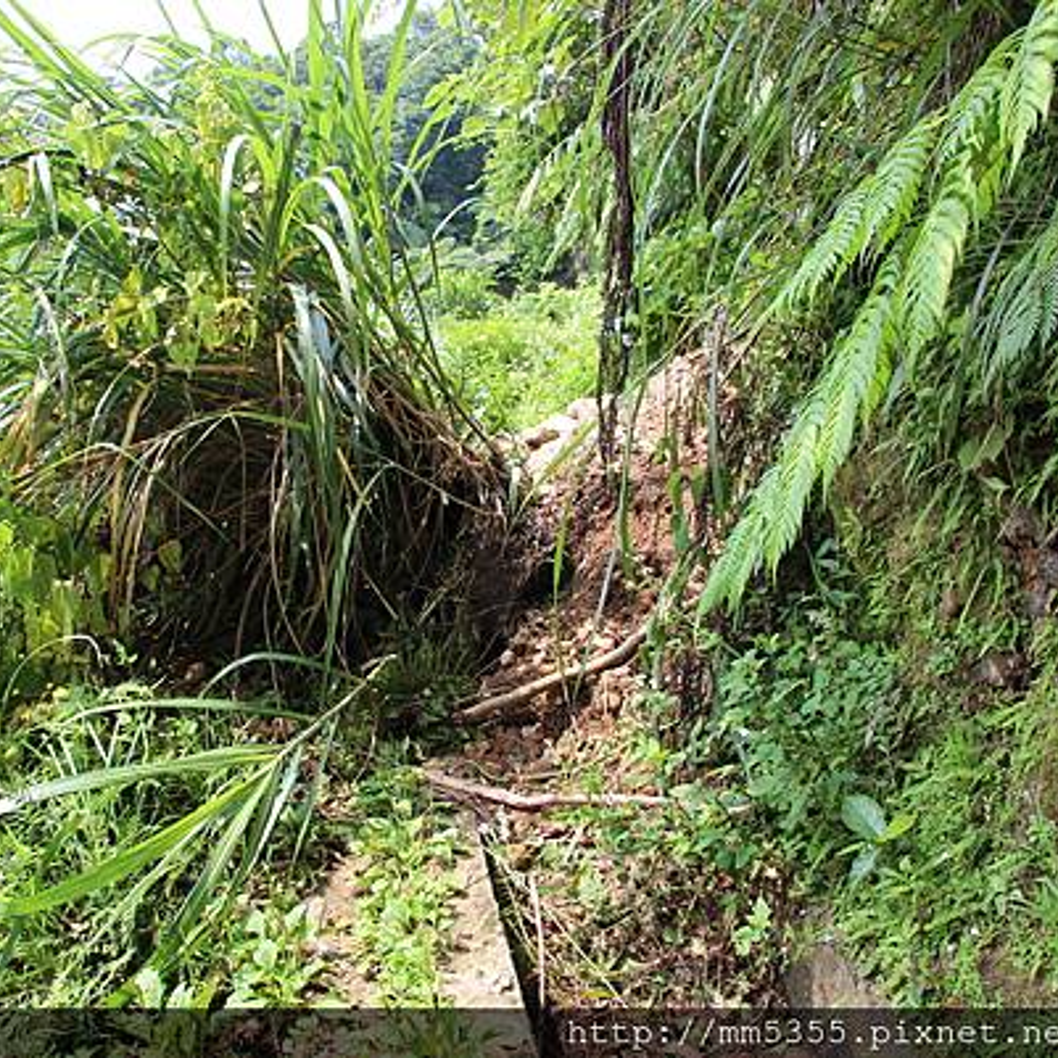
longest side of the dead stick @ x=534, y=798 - 72 centimetres
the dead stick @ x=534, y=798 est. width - 5 centimetres
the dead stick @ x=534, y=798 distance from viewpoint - 332 centimetres
